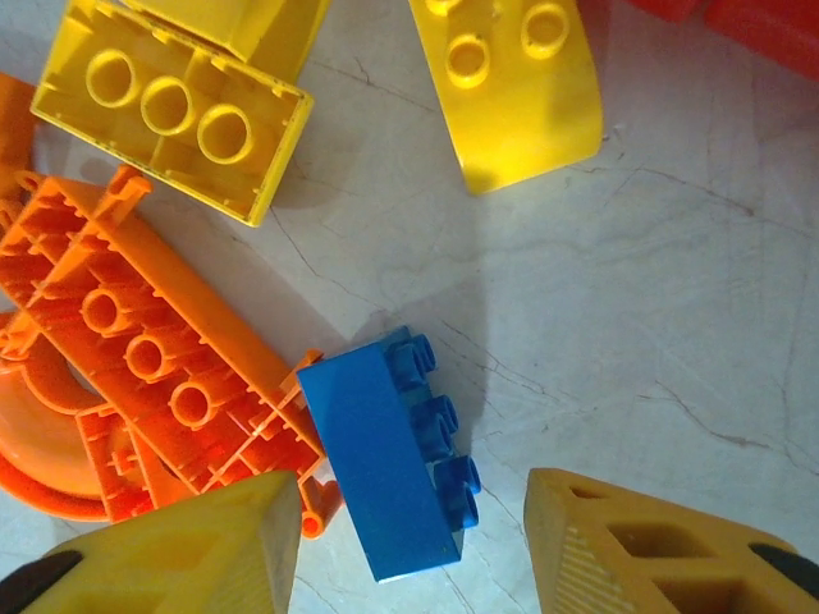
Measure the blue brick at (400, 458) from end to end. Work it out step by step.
Real size ~ 4.7 cm
Edge pixels: (359, 348), (440, 565)
Size in the image = sqrt((440 - 359)**2 + (565 - 348)**2) = 232 px
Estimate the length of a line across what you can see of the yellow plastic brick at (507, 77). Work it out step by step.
Real size ~ 3.1 cm
Edge pixels: (440, 98), (589, 53)
Size in the image = sqrt((589 - 440)**2 + (98 - 53)**2) = 156 px
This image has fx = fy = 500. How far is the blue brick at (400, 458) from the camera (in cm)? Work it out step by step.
Depth = focal length * real size / size in the image = 500 * 4.7 / 232 = 10.1 cm
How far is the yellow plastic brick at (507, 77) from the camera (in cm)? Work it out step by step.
Depth = focal length * real size / size in the image = 500 * 3.1 / 156 = 9.9 cm
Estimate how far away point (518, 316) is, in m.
0.126
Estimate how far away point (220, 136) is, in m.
0.115
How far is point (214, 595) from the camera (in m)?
0.055
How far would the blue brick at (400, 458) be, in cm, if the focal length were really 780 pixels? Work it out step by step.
Depth = focal length * real size / size in the image = 780 * 4.7 / 232 = 15.8 cm
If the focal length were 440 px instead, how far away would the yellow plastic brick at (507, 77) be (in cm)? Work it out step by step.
Depth = focal length * real size / size in the image = 440 * 3.1 / 156 = 8.7 cm
